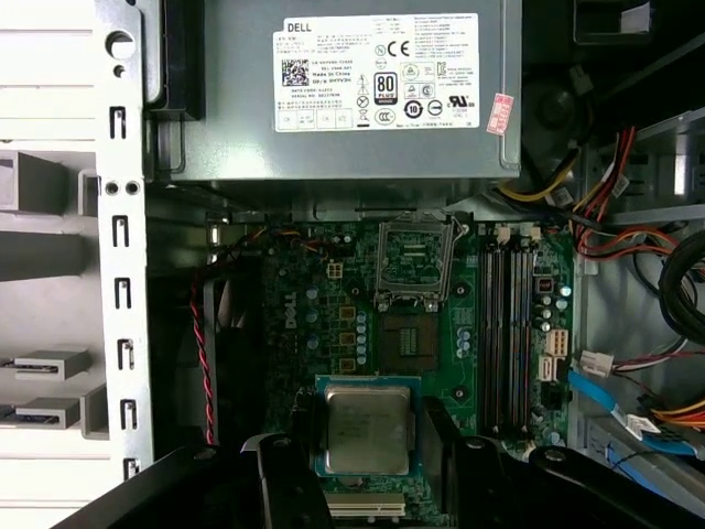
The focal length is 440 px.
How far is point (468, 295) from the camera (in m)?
0.311
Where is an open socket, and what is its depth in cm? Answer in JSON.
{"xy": [413, 336], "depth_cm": 31.1}
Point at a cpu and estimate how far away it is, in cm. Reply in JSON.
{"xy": [367, 427], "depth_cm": 15.6}
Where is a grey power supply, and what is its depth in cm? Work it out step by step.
Pixel: (342, 87)
Endpoints: (207, 91), (520, 91)
Span in the image = 520 − 207 = 313 px
True span ≈ 11.8 cm
Distance from the camera = focal length × true span ÷ span in the image = 440 × 11.8 ÷ 313 = 16.6 cm
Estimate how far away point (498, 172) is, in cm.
16.6
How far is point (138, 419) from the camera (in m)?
0.157
